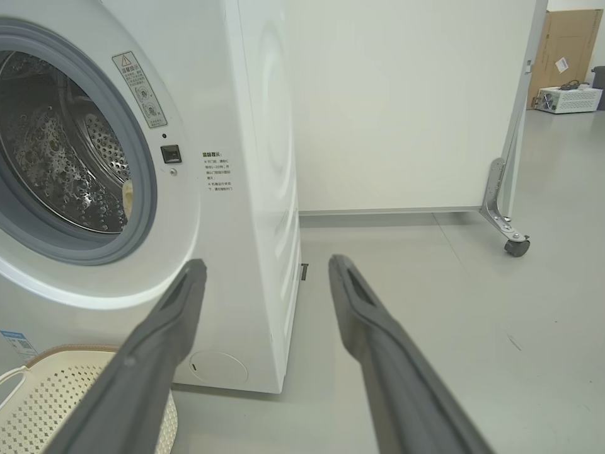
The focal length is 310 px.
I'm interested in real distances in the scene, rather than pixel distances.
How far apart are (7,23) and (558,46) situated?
7.706ft

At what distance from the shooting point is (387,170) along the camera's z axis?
3.154 ft

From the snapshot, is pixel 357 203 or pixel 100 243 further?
pixel 357 203

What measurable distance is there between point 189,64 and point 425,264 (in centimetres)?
82.5

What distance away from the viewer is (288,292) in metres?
0.645

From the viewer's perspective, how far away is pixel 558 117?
205.2 centimetres

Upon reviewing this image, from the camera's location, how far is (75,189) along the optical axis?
0.569m

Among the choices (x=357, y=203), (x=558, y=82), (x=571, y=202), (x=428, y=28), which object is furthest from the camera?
(x=558, y=82)

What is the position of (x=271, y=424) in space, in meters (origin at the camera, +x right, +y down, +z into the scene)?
(-0.052, 0.344, 0.536)

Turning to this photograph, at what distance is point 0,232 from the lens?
450mm

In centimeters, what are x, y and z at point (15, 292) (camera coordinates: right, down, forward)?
(-50.4, 11.6, 48.5)

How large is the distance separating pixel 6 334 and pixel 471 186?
4.105 ft

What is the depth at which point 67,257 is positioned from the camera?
461 mm

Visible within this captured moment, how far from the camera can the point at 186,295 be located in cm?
8.4

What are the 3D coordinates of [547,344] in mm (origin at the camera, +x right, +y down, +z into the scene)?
(507, 243, 674)

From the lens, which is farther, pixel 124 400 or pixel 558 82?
pixel 558 82

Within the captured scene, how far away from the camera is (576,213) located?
1098 mm

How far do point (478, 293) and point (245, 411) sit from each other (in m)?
0.624

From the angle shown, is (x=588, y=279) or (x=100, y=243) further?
(x=588, y=279)

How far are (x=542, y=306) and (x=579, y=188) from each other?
0.758m

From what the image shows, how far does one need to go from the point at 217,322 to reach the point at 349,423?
29.3 centimetres

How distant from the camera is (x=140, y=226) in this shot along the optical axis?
0.416 m

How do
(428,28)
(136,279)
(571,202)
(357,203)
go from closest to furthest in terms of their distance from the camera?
(136,279) → (428,28) → (357,203) → (571,202)
